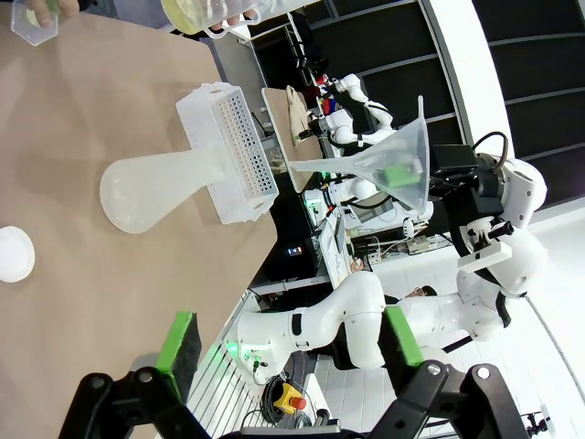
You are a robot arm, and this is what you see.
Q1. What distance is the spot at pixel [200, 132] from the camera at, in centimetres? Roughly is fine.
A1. About 60 centimetres

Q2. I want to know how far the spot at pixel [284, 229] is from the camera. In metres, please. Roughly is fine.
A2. About 1.97 metres

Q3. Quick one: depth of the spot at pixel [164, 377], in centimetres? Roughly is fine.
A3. About 10 centimetres

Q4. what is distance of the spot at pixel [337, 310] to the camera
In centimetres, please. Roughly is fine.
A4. About 81 centimetres

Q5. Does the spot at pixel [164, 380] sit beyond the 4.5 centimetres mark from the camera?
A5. Yes

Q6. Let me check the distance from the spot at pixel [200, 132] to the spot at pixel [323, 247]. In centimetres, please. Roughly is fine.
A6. About 136 centimetres

